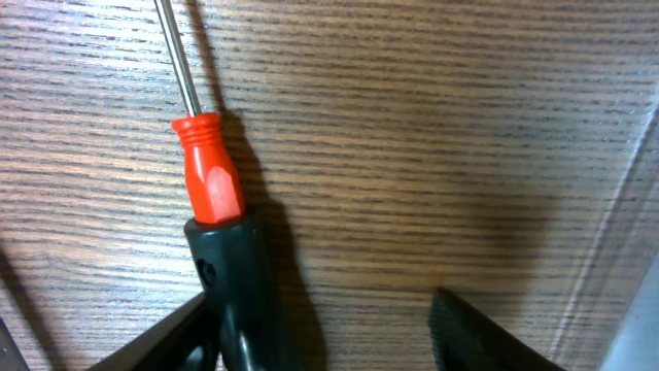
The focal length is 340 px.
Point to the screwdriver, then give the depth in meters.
211,186, 0.074 m
